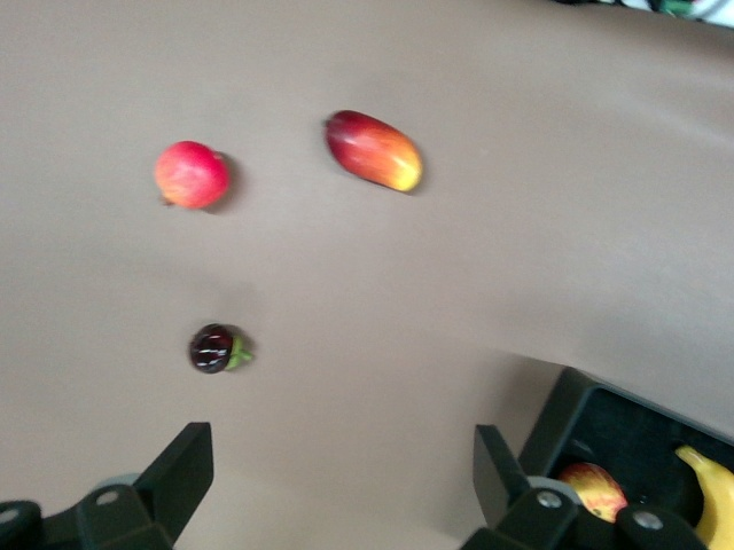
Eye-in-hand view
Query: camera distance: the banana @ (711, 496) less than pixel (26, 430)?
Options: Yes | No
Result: Yes
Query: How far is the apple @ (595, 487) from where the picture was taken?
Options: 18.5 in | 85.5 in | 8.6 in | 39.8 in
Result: 18.5 in
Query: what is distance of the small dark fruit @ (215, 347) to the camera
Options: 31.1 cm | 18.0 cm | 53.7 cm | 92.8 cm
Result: 53.7 cm
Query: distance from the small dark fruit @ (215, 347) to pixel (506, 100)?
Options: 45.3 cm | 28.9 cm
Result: 45.3 cm
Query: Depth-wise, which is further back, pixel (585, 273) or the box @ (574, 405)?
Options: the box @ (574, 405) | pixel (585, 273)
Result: pixel (585, 273)
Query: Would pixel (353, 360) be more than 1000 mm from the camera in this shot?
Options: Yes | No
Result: No
